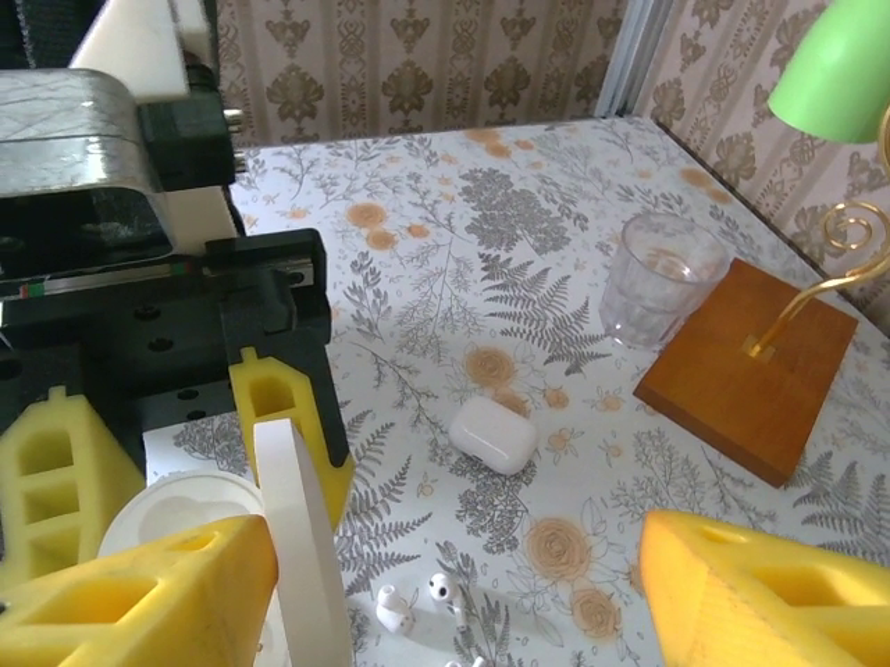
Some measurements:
deeper of the wooden block and the small closed white case: wooden block
width across the small closed white case (centimetres): 5.8
est. distance the wooden block at pixel column 751, row 363 to the small closed white case at pixel column 492, row 432 (centimetres): 23.4
